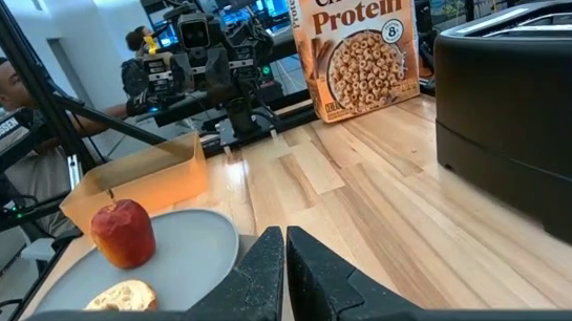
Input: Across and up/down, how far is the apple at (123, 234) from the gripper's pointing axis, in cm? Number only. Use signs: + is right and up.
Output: [-17.3, -15.5]
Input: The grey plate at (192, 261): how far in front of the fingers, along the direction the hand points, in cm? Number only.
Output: 26.0
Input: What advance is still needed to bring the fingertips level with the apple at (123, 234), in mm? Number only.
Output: 275
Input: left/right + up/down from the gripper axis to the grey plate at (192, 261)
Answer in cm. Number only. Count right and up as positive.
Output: [-8.6, -18.4]
